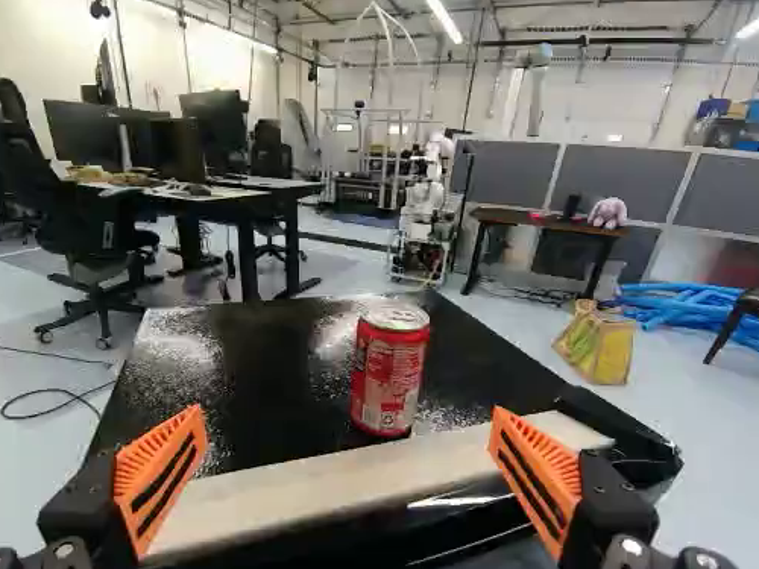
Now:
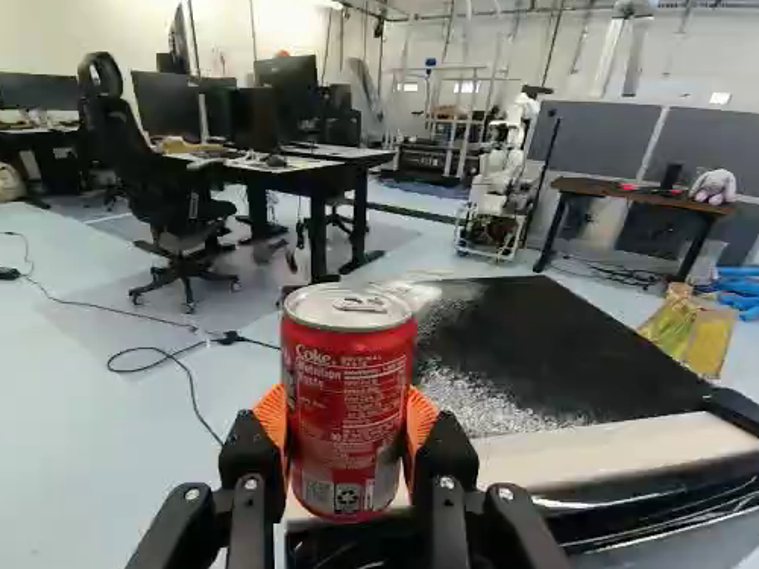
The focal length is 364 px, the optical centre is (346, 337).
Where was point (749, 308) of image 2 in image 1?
[649, 319]
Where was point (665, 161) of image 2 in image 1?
[566, 192]
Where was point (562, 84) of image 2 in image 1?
[480, 127]
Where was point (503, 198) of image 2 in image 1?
[428, 226]
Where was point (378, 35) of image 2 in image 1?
[312, 79]
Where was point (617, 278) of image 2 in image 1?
[534, 298]
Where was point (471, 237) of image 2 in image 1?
[403, 263]
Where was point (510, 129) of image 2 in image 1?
[429, 164]
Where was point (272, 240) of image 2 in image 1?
[205, 270]
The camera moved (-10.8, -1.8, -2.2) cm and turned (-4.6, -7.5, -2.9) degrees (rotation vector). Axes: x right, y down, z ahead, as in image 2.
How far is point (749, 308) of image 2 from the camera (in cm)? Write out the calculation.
In image 1: (649, 319)
Lens distortion: too large to triangulate
Estimated depth ≈ 236.1 cm
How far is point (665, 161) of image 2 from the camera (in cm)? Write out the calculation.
In image 1: (566, 192)
Lens distortion: small
With the camera's turn undone = (566, 192) rotated by (4.6, 7.5, 2.9) degrees = (657, 155)
Shift in x = 657 - 665 = -8 px, too small to triangulate
Estimated depth ≈ 262.7 cm
